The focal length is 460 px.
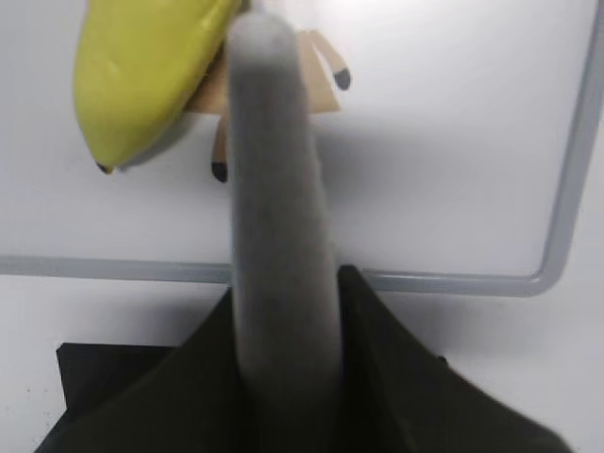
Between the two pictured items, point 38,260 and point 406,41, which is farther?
point 38,260

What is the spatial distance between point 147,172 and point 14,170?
0.048 meters

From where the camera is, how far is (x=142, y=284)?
18.4 centimetres

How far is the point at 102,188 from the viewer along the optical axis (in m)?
0.164

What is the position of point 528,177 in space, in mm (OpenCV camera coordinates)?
(72, -10, 150)

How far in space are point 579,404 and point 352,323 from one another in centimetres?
14.4

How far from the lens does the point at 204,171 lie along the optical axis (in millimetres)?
159

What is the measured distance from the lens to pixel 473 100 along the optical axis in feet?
0.468

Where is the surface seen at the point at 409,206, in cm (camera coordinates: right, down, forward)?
(3.6, -0.1, 15.7)

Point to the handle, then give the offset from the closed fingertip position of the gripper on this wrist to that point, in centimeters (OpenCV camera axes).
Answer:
(278,189), offset (-0.4, -3.0, -2.7)

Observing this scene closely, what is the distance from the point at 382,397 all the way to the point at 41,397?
19.8 centimetres

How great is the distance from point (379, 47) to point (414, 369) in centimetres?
9.9

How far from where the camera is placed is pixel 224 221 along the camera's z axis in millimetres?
165

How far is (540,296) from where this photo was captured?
16.8cm

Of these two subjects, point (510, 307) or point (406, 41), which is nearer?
point (406, 41)

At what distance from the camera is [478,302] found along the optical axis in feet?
0.565

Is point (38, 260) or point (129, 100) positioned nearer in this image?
point (129, 100)

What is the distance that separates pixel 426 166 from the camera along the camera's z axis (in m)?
0.151
